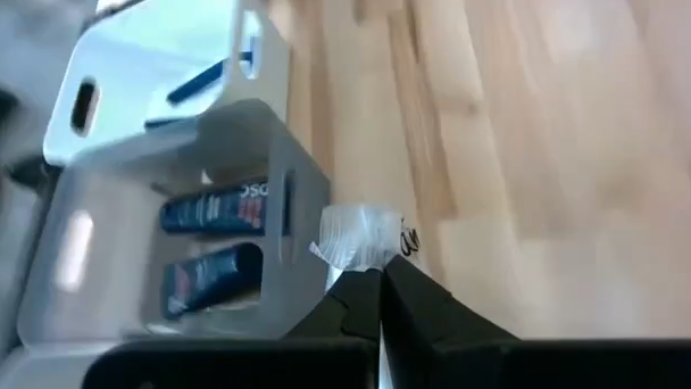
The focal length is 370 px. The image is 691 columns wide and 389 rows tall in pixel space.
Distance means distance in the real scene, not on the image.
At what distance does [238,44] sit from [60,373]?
253 mm

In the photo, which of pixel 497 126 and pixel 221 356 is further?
pixel 497 126

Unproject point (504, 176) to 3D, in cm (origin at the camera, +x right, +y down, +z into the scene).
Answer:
(9.5, -1.1, 22.2)

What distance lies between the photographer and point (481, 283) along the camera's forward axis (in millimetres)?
207

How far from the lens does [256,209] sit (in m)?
0.273

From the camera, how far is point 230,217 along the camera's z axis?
0.896 ft

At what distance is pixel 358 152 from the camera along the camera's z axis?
27.0cm

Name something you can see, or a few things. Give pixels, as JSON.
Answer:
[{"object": "white crinkly packet", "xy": [358, 236]}]

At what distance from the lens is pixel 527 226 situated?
207mm

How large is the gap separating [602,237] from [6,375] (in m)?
0.358

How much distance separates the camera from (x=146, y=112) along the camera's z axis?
392 mm

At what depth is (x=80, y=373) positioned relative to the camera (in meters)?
0.253

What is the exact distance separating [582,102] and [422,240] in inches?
4.91

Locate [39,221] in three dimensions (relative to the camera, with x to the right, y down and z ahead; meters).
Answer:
(-0.336, 0.029, 0.397)

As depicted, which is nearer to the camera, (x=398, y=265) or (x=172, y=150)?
(x=398, y=265)

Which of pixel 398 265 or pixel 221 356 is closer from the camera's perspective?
pixel 221 356

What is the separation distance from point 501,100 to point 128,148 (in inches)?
10.55

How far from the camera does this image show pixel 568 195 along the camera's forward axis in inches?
8.02
